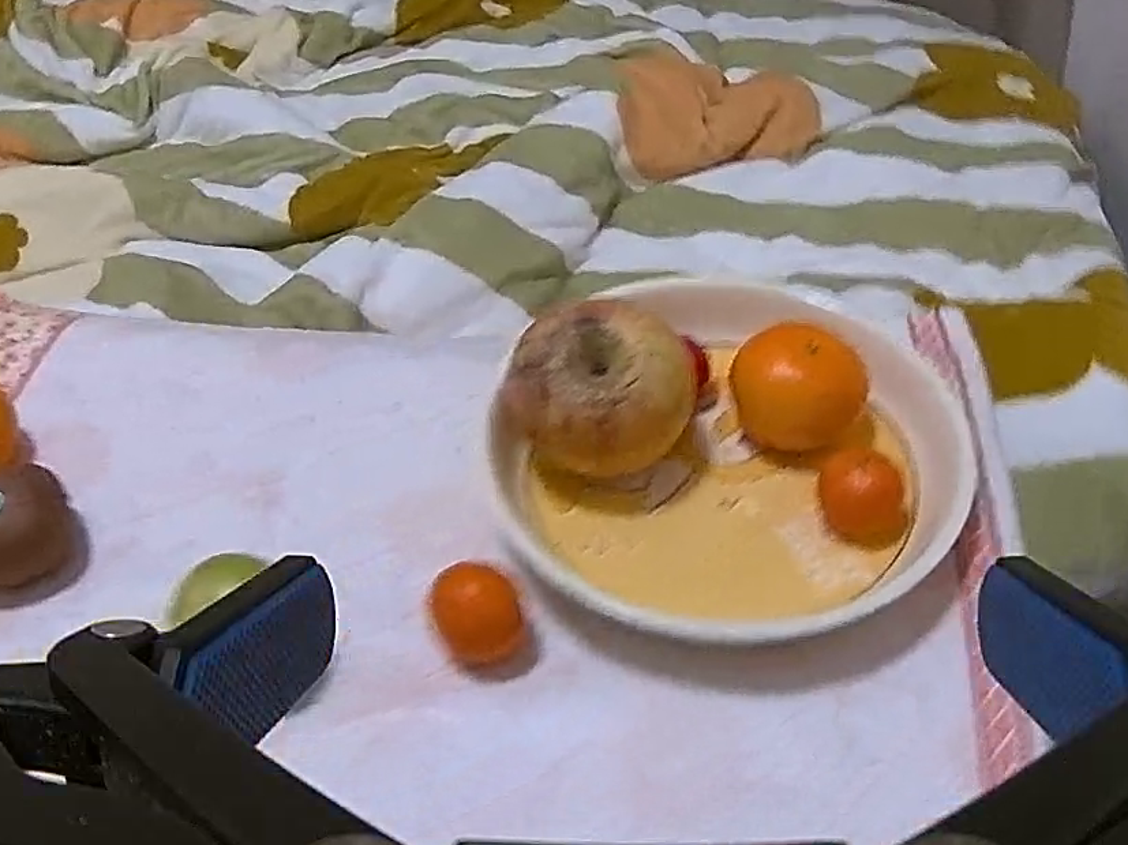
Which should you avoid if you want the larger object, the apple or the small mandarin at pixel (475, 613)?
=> the small mandarin
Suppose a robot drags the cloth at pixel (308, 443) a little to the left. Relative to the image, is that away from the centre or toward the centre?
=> away from the centre
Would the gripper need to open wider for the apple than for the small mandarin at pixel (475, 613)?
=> yes
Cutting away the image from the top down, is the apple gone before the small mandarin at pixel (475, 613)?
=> yes
